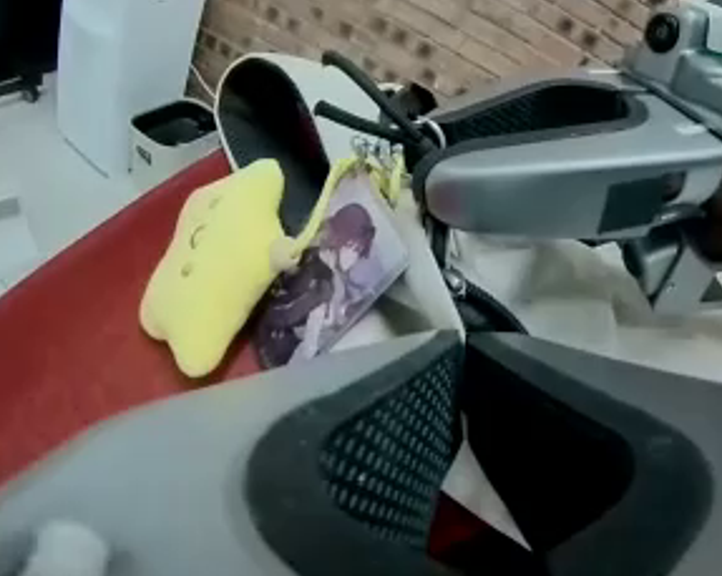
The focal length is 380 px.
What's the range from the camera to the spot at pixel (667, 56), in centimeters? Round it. 10 centimeters, roughly.
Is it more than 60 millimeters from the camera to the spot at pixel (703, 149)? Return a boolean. true
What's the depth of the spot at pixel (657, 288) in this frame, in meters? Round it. Approximately 0.14 meters.
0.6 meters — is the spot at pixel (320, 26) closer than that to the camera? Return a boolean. false
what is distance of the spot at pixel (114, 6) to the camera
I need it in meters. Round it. Around 0.71 meters.
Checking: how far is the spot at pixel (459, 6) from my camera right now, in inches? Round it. Close to 29 inches.
